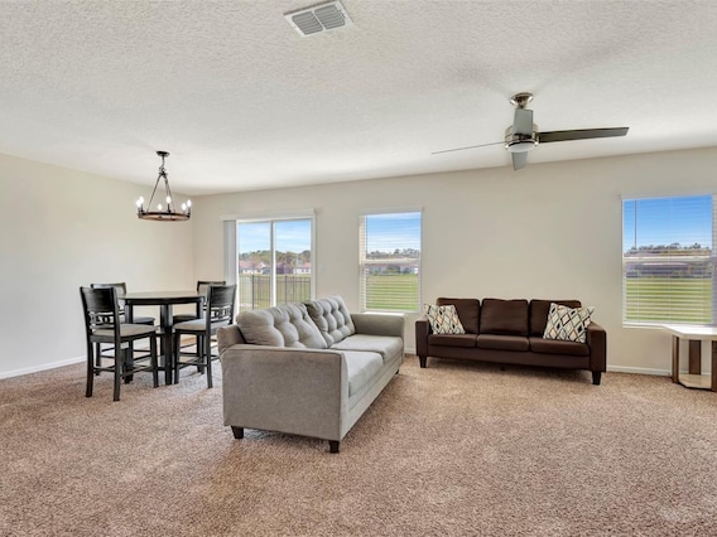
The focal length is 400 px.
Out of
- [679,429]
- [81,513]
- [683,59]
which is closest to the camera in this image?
[81,513]

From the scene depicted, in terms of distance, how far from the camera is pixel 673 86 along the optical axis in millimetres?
2901

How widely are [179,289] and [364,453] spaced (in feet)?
16.8

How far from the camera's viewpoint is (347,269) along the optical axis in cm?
591

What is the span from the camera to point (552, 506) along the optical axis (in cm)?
205

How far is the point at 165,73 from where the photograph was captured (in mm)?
2590

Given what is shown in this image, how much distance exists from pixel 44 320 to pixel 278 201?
346 cm

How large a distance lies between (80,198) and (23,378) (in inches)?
89.8

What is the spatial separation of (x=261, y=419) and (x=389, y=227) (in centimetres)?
362

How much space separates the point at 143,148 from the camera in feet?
13.6

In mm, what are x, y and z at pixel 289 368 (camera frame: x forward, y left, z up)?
(2641, 463, -671)

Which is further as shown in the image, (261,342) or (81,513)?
(261,342)

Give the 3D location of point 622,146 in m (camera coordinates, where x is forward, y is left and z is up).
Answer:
(4.33, -2.83, 1.31)

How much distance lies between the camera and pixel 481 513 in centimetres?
198

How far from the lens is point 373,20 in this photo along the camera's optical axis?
208cm

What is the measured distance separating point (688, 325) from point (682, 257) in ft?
2.47

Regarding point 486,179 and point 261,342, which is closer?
point 261,342

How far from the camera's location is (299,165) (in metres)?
4.99

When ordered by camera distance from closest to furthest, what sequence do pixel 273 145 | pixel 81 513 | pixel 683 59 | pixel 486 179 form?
pixel 81 513
pixel 683 59
pixel 273 145
pixel 486 179

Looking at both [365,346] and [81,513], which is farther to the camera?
[365,346]

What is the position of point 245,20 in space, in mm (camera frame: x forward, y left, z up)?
(2046, 589, 1288)

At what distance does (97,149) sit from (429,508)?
15.0 ft

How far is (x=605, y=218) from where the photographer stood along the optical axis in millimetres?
4751
